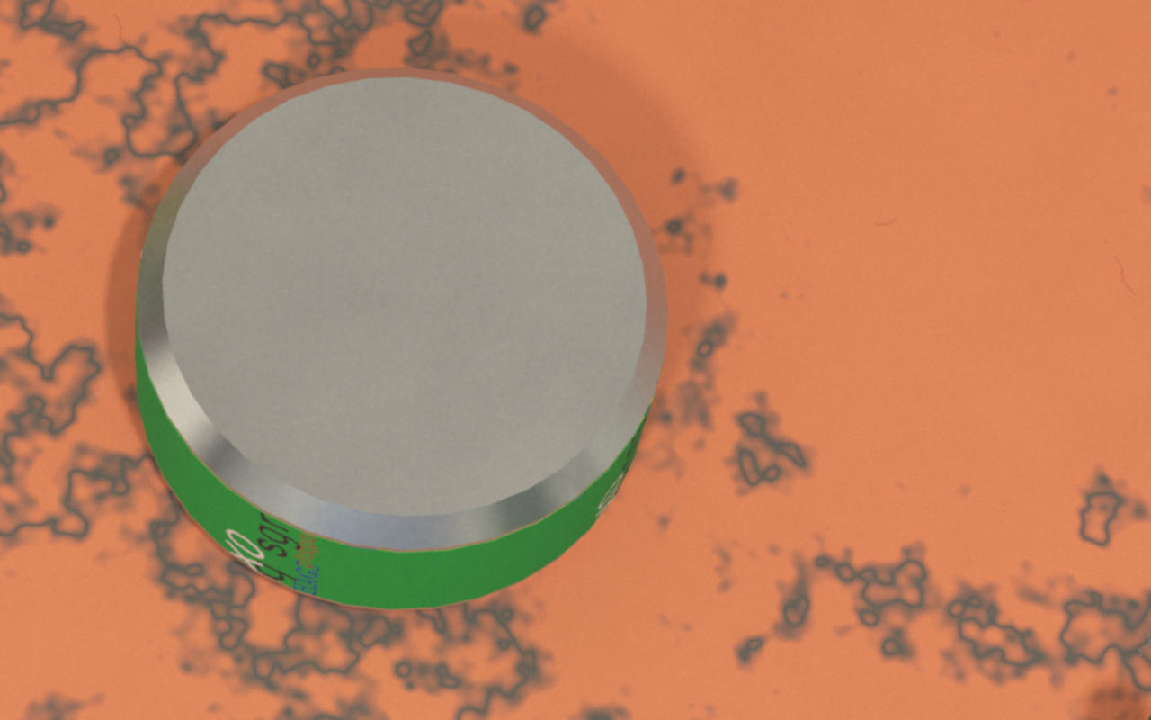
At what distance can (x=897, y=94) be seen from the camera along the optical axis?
26.20 inches

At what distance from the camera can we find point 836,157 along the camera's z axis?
2.161ft

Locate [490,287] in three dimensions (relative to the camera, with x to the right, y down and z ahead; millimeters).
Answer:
(-14, -12, 602)

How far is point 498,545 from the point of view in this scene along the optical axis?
0.593 meters

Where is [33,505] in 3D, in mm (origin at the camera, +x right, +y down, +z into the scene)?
(-88, 24, 615)

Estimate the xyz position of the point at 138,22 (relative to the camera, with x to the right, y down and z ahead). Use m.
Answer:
(-0.076, -0.058, 0.654)

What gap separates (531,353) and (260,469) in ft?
0.155

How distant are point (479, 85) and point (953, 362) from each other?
9.6cm

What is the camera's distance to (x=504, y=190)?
609mm

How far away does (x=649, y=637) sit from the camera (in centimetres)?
61.8

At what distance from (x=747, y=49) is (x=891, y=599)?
0.105 meters

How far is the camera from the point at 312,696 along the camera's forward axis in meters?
0.607

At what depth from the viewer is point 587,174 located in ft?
2.009

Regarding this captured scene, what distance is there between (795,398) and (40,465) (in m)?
0.127

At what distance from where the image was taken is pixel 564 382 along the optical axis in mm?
596

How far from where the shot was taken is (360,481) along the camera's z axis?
58.6cm

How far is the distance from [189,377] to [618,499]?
0.080m

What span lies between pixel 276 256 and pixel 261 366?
0.063 feet
